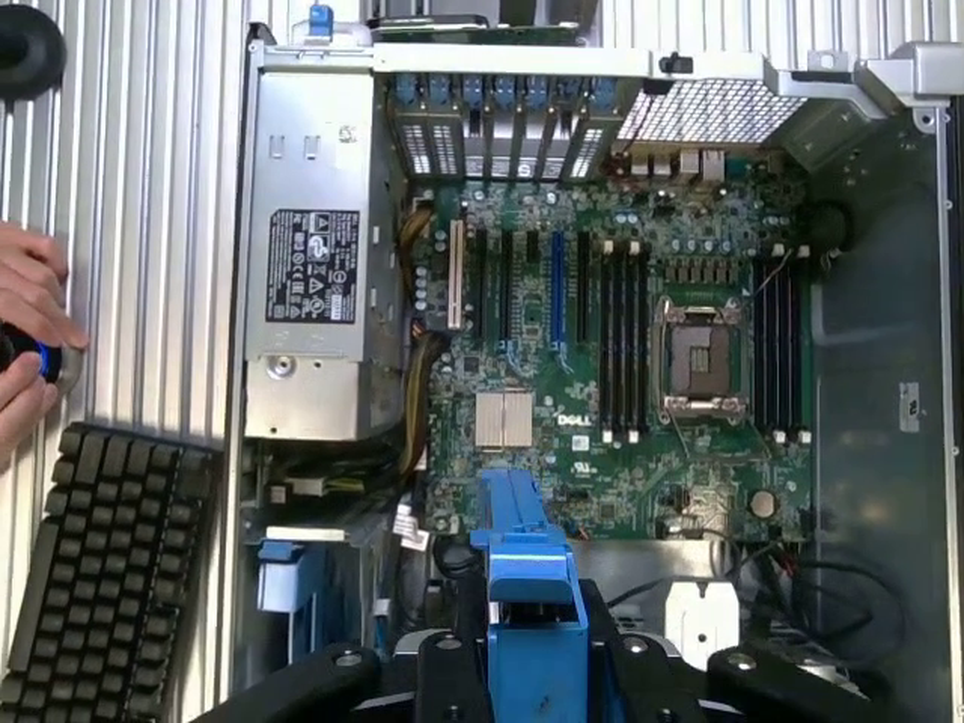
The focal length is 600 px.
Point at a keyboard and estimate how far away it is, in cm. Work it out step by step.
Pixel: (97, 582)
Edge pixels: (32, 568), (183, 603)
Span in the image = √((183 - 32)² + (603 - 568)²) = 155 px
Physical span ≈ 12.1 cm
Depth = focal length · physical span / span in the image = 600 · 12.1 / 155 = 46.8 cm
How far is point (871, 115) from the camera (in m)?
0.353
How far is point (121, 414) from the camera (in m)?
0.494
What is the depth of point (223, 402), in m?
0.496
